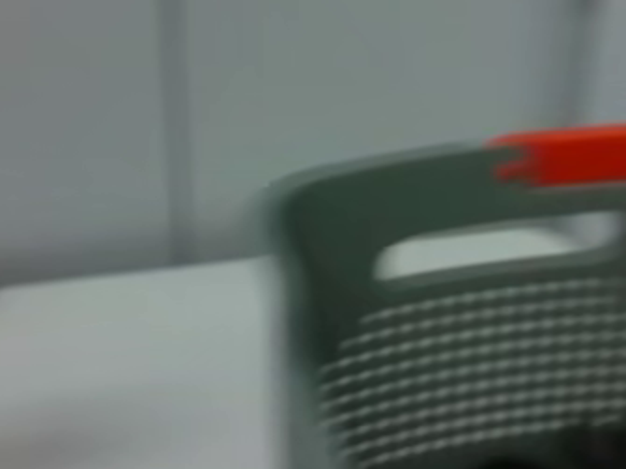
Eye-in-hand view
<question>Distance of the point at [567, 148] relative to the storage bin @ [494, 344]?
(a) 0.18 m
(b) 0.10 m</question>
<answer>b</answer>
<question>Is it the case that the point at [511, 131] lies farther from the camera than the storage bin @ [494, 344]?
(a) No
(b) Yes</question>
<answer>b</answer>
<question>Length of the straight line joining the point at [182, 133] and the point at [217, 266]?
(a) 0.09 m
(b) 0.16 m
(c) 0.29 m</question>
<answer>a</answer>
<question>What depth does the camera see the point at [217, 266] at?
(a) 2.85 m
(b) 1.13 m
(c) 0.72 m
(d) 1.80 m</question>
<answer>c</answer>
